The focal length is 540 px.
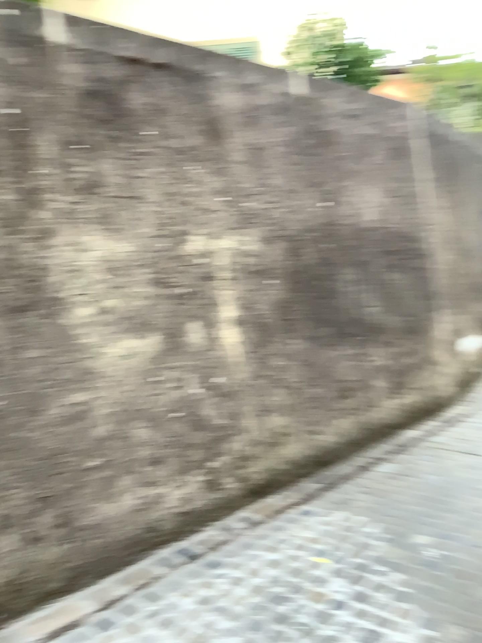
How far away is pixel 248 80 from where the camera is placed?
10.9 ft

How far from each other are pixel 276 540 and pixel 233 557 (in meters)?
0.27

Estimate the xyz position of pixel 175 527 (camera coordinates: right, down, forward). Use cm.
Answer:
(-34, 107, 276)

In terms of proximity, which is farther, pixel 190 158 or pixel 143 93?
pixel 190 158

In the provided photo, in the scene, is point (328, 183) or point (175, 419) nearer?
point (175, 419)

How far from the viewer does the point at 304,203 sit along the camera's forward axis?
12.2ft

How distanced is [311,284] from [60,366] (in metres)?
1.93

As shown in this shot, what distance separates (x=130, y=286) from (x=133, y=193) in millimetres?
467

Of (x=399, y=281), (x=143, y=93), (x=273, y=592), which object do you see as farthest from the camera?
(x=399, y=281)

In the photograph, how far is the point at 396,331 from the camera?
4.59m

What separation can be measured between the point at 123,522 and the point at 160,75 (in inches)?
89.2

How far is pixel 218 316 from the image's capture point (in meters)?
3.08

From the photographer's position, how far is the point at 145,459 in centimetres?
266

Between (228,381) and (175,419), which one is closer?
(175,419)

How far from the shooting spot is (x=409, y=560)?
8.30 feet

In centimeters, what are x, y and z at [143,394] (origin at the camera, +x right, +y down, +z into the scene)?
(-49, 37, 267)

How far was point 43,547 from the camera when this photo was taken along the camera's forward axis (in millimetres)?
2252

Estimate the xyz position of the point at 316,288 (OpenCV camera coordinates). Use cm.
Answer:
(52, -21, 377)

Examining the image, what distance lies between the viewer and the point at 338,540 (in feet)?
9.00

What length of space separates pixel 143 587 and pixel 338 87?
11.8ft

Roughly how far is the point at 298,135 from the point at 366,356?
1728mm

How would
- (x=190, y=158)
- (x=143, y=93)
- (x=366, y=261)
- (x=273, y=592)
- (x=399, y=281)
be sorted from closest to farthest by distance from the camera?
1. (x=273, y=592)
2. (x=143, y=93)
3. (x=190, y=158)
4. (x=366, y=261)
5. (x=399, y=281)

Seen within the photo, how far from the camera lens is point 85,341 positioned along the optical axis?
2.45m
